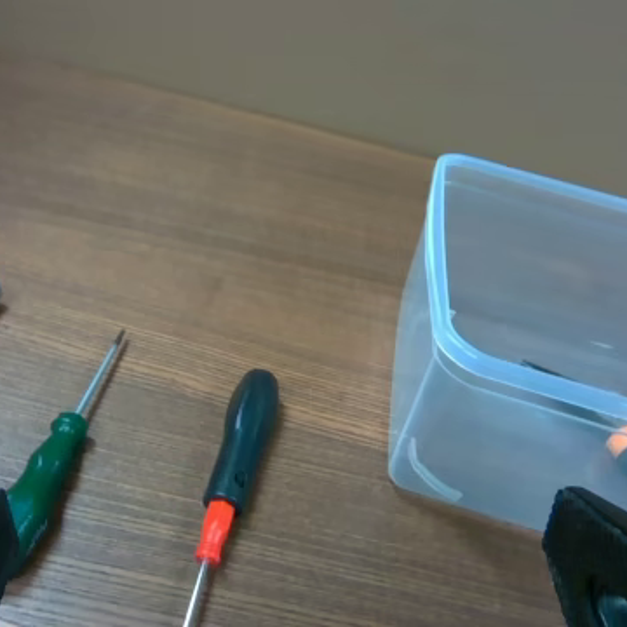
(1) To drag the green-handled screwdriver at pixel 37,488 away from the centre of the photo, which way should it be pulled, right or left?
Solution: left
(2) The green-handled screwdriver at pixel 37,488 never gets reached by a sideways scan starting at the image centre if the scan goes which way, right or left?
Solution: right
